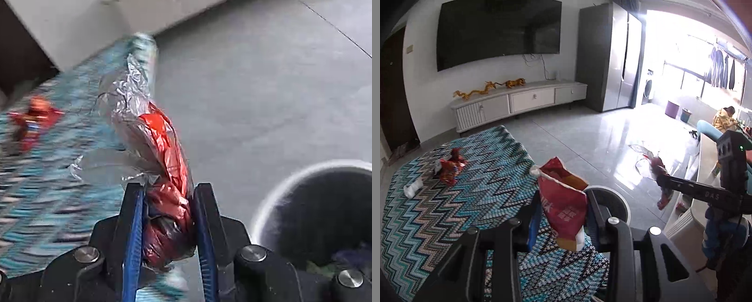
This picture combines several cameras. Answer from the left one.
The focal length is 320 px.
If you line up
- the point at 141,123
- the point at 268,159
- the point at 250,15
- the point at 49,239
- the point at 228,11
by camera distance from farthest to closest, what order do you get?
the point at 228,11
the point at 250,15
the point at 268,159
the point at 49,239
the point at 141,123

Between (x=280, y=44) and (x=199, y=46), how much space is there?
452 mm

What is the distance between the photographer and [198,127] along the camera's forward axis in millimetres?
1113

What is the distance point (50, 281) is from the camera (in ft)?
0.229

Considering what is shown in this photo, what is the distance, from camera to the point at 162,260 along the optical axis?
0.364ft

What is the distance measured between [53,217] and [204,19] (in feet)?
5.243

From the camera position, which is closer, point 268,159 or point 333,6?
point 268,159

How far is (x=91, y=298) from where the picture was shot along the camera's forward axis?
0.231ft

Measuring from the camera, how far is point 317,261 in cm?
54.7

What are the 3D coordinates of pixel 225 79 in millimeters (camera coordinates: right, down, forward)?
(156, -278, 1232)

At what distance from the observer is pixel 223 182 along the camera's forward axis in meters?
0.905

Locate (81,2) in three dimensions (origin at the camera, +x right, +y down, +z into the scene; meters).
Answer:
(-0.617, -0.868, 1.682)

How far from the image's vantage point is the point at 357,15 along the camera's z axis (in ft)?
3.588

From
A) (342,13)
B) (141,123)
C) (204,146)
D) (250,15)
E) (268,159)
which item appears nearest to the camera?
(141,123)

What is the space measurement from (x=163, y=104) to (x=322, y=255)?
934mm

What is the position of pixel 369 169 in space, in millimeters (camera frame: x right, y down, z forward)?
(275, 36, 424)

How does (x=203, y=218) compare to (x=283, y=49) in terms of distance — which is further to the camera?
(x=283, y=49)

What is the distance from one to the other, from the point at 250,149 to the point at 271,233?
18.30 inches

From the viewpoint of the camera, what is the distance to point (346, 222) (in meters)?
0.518

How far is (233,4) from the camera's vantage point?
5.489ft

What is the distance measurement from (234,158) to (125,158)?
32.79 inches

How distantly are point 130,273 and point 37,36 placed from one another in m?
2.112

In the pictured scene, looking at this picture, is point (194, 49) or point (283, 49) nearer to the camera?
point (283, 49)
